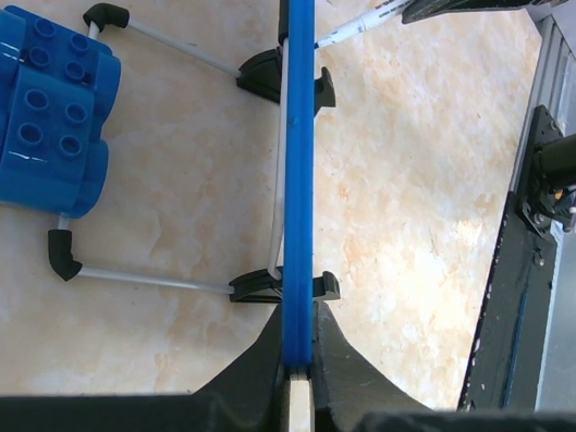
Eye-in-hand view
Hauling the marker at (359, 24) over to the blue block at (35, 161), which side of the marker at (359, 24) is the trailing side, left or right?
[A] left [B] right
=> [B] right
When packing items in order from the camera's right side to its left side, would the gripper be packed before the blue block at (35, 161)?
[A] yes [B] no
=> [A] yes
